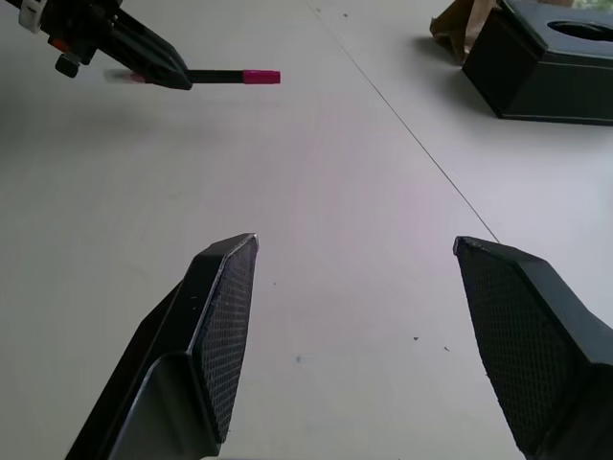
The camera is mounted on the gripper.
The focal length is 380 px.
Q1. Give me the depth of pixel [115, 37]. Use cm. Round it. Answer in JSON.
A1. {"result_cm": 27}

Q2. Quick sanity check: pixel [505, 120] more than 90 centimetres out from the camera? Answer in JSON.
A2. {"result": false}

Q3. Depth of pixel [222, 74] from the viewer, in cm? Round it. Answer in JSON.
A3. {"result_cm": 32}

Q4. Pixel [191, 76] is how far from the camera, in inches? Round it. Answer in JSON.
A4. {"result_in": 12}

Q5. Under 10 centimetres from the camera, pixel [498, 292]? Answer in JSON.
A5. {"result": true}

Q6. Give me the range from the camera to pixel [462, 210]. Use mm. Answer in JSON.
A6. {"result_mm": 316}

